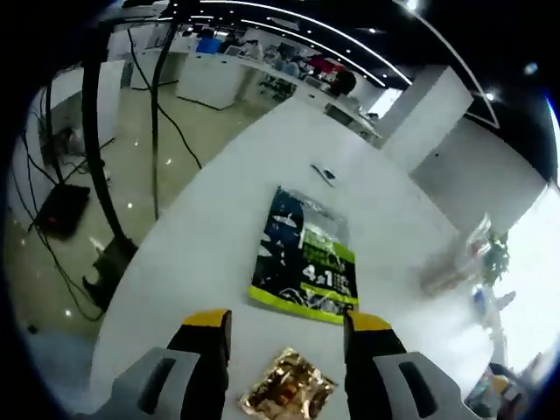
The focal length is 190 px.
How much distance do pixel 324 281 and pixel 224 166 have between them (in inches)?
6.99

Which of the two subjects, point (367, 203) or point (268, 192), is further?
point (367, 203)

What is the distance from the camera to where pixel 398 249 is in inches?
11.98

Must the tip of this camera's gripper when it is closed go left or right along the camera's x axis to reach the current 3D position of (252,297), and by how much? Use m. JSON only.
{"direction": "left", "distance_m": 0.026}

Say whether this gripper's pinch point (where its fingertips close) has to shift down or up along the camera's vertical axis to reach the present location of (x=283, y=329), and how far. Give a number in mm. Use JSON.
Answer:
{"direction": "down", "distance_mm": 30}

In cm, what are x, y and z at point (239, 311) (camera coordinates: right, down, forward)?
(-3.7, 6.2, 12.5)

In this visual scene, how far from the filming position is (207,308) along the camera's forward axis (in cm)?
11.6

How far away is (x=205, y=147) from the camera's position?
1.488m

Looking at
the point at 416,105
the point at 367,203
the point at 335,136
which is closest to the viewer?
the point at 367,203

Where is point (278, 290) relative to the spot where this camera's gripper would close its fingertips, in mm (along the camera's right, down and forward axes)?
(-6, 1, 22)

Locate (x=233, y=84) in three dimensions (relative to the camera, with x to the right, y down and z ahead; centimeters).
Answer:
(-74.5, -194.1, 184.7)

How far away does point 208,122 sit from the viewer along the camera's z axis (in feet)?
5.907

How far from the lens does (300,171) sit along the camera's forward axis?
29.1 centimetres

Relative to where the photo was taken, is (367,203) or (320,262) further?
(367,203)

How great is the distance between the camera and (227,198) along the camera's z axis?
0.186m

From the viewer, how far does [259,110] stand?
2736 millimetres

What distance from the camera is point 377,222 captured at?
0.319 metres

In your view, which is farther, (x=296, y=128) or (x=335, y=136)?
(x=335, y=136)

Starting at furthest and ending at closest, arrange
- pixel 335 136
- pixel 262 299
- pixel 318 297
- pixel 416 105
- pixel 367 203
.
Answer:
pixel 416 105 > pixel 335 136 > pixel 367 203 > pixel 318 297 > pixel 262 299

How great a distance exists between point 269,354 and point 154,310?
0.089 m

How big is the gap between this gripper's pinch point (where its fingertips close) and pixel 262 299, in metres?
0.020

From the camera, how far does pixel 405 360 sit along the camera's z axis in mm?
51

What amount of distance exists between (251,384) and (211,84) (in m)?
2.901

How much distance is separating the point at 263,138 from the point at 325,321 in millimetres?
305

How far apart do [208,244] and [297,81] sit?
2884 mm

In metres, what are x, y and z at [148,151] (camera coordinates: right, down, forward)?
(-1.188, -0.652, 1.132)

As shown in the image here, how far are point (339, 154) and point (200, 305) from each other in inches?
18.52
